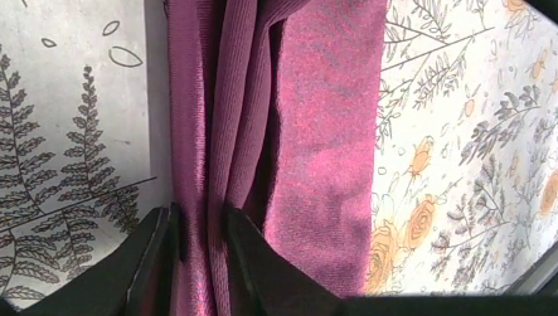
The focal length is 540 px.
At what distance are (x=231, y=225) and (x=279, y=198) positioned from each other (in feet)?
0.124

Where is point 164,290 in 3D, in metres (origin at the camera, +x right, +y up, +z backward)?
(-0.026, -0.030, -0.121)

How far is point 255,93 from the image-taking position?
0.141 m

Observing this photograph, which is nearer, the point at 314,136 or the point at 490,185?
the point at 314,136

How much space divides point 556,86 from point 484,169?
4.15 inches

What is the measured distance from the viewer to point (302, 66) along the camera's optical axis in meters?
0.159

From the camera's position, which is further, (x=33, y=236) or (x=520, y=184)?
(x=520, y=184)

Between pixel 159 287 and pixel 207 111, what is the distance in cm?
4.6

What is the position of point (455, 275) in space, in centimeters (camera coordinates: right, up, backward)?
(10.4, -7.0, -34.4)

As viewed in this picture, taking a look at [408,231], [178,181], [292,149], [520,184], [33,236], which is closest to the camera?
[33,236]

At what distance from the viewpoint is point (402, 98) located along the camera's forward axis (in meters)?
0.235

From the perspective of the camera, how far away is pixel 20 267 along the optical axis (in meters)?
0.121

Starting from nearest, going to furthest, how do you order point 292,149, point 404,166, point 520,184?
point 292,149 → point 404,166 → point 520,184

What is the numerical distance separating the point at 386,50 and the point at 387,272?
113 mm

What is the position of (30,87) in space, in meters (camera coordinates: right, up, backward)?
(-0.053, 0.015, -0.111)

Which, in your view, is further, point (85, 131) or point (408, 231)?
point (408, 231)

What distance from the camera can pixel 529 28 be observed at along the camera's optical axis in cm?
32.2

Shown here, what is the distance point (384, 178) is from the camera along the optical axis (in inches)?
9.55

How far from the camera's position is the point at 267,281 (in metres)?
0.091

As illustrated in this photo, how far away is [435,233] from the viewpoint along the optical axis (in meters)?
0.303

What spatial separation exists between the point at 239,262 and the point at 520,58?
276mm

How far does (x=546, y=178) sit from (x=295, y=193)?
0.325 meters

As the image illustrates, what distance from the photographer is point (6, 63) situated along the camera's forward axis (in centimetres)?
10.5
